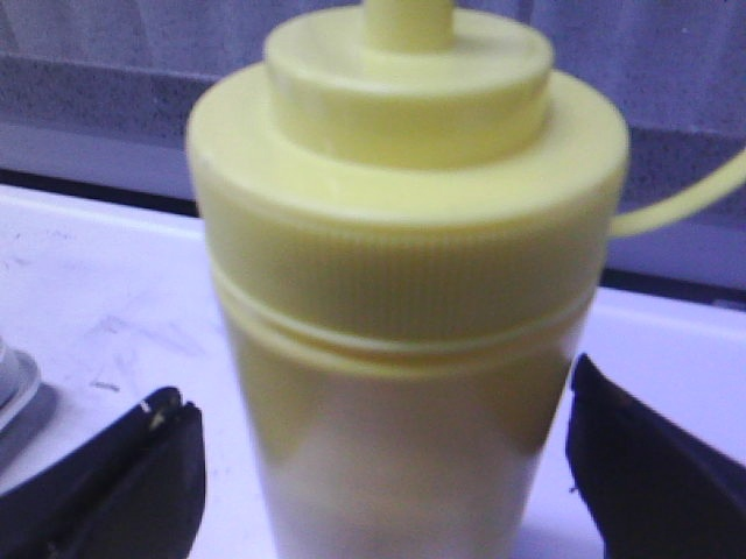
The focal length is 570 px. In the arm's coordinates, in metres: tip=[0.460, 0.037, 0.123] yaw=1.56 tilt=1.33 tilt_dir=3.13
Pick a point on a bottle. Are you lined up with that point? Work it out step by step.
Bottle: pixel (408, 183)
Where the gripper would land, going straight down: (384, 423)
Offset right in the image ~ 0.003 m
Offset up in the image ~ -0.011 m (measured parallel to the ground, though from here the point appears above the landing spot)
Image right, in the arm's axes = (cos(yaw), sin(yaw)) = (cos(1.56), sin(1.56)) = (0.011, 1.000)
Image up, in the arm's axes = (-sin(yaw), cos(yaw)) = (-1.000, 0.011)
Move = offset right * image right + offset up * image up = 0.003 * (0.011, 1.000) + (-0.011) * (-1.000, 0.011) = (0.011, 0.003) m
Target = tip + move = (0.460, 0.037) + (0.011, 0.003) = (0.471, 0.040) m
Distance to move = sqrt(0.011**2 + 0.003**2) = 0.011 m
Lined up (within 0.02 m)? 0.011 < 0.02, so yes
